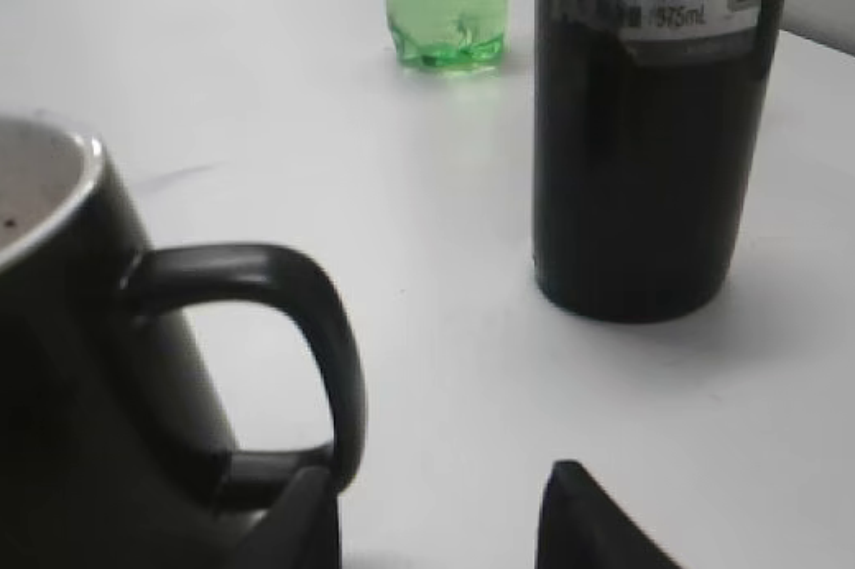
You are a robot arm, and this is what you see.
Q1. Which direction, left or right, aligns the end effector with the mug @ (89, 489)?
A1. I'd say left.

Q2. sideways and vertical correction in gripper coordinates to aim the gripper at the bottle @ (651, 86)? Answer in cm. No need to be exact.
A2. Go 5 centimeters to the right and 5 centimeters up.

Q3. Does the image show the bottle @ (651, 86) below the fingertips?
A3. No.

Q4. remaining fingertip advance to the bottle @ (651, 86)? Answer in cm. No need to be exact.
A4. Roughly 10 centimeters.

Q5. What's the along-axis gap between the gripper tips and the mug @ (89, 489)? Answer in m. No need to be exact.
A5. 0.01 meters in the pointing direction.

